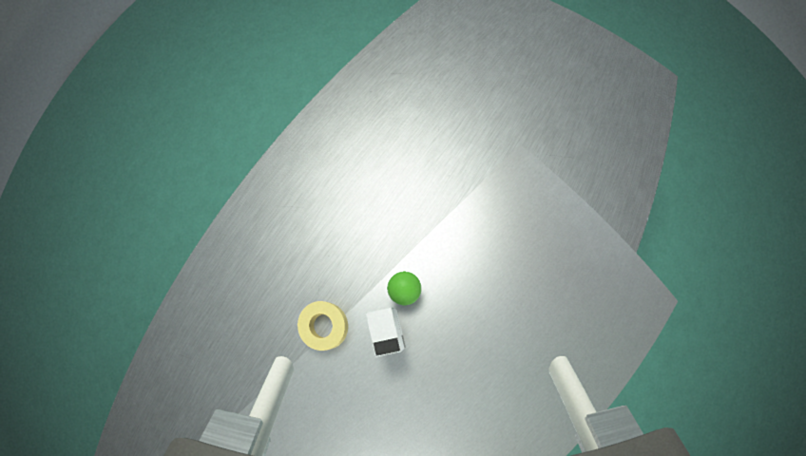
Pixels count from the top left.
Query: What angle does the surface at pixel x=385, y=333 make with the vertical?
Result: 90 degrees
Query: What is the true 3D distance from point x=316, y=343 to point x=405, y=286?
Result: 138 mm
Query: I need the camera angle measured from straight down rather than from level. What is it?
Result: 17 degrees
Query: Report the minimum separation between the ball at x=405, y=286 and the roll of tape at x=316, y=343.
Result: 65 mm
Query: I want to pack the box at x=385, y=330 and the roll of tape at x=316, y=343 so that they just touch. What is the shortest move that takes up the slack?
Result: 38 mm
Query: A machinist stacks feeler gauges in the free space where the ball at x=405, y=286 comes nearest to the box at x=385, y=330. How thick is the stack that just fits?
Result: 7 mm
